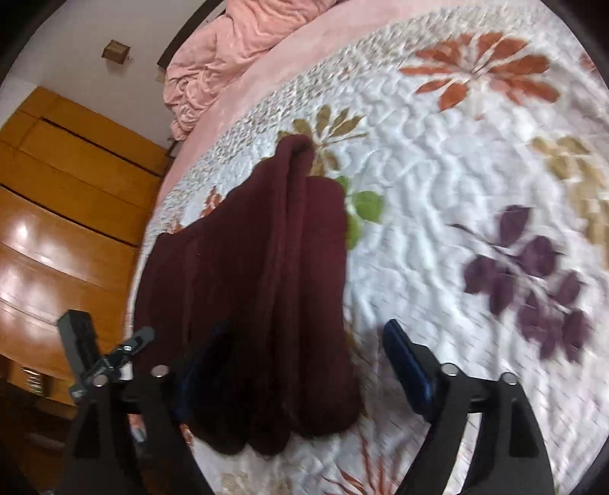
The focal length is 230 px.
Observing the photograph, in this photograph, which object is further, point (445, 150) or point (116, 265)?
point (116, 265)

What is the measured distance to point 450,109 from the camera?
0.405 ft

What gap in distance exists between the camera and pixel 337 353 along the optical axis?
11.5 centimetres

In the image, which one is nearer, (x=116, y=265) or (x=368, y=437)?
(x=368, y=437)

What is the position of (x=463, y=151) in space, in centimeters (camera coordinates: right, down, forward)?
(10.3, -7.0, 11.4)

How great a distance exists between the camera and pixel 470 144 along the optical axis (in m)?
0.111

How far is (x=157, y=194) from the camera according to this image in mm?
1817

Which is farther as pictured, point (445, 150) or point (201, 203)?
point (201, 203)

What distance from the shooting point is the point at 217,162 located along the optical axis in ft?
1.300

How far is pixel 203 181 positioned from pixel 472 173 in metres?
0.440

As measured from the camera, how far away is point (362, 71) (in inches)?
8.22

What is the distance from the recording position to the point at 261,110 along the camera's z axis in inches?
14.03

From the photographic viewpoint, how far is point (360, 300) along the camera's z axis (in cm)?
13.7

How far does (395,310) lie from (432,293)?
0.076 feet

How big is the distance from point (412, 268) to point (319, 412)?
0.093 m

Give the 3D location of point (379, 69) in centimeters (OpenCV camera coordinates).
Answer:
(8.5, -21.6, 18.9)

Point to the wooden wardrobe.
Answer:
(72, 198)

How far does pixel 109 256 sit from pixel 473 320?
206.1 cm
